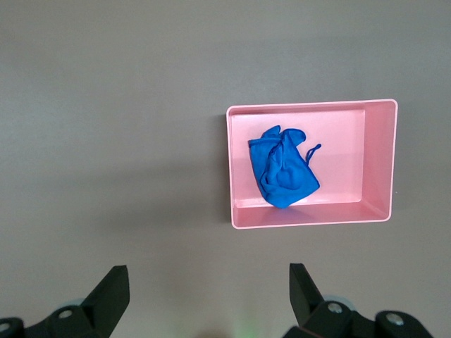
Q1. side-to-side offset of the rag from fingertips
A1. 5.4 inches right.

Q2. Project the fingertip-to-rag vector onto the approach axis: how long is it?
A2. 16.8 inches.

Q3. Robot self-check: advance 30 inches in gripper direction; still short of the pink bin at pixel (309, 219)? (yes/no)
A3. No.

Q4. Measure the sideways offset of the pink bin from the jaws.
A4. 7.3 inches right.

